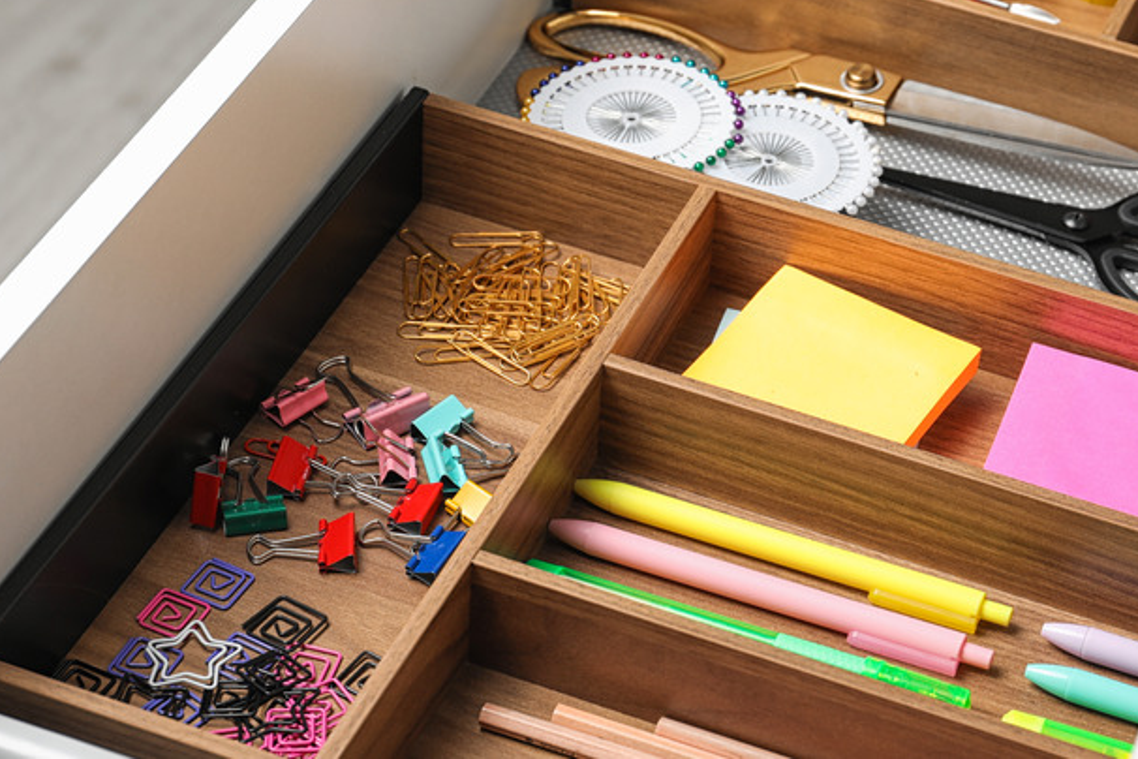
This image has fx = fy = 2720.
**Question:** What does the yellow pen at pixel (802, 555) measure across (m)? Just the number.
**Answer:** 0.010

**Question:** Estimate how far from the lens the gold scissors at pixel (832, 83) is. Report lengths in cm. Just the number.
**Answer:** 97.1

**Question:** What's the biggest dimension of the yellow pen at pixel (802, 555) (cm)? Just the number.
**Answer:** 13.4

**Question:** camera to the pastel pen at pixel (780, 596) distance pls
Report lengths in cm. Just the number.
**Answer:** 79.7

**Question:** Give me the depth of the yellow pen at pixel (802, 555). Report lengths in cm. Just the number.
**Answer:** 81.0

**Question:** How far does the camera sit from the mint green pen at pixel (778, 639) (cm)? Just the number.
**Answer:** 77.0

